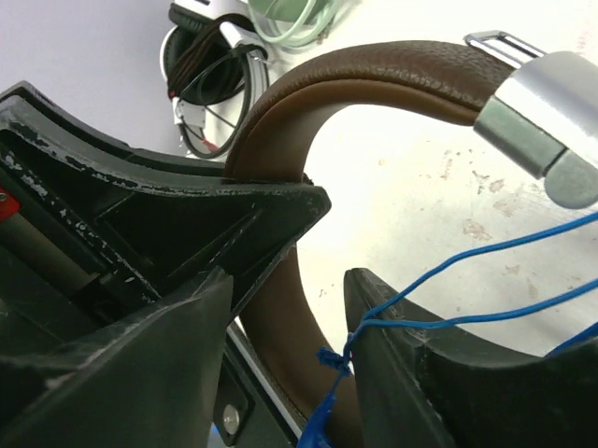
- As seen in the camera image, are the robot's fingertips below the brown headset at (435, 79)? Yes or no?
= yes
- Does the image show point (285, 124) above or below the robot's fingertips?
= above
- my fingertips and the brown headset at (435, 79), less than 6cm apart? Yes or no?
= no
